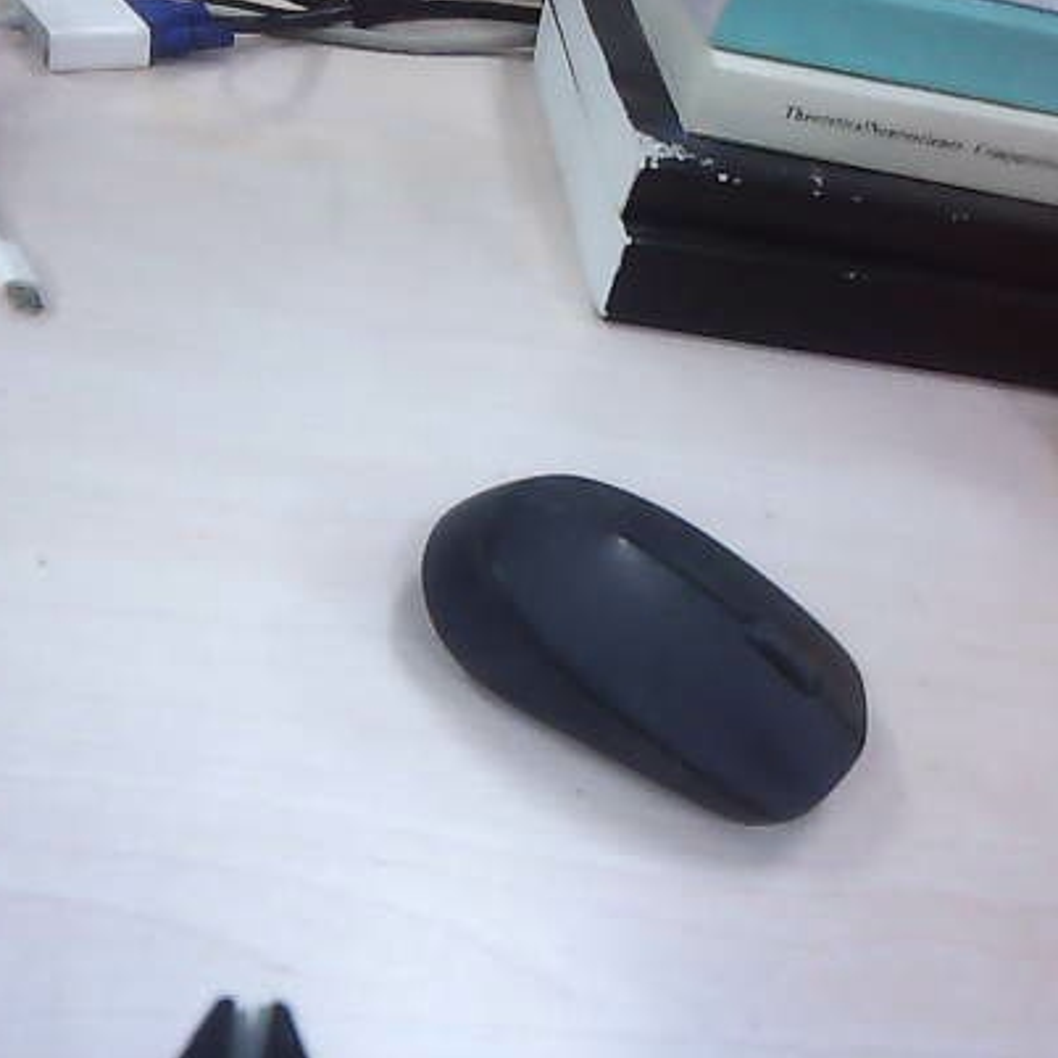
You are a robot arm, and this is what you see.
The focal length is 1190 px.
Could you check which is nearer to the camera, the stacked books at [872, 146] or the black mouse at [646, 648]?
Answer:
black mouse
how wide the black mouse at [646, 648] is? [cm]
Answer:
5.1
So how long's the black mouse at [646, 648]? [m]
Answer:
0.093
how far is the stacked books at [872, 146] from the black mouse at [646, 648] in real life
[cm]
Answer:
21.9
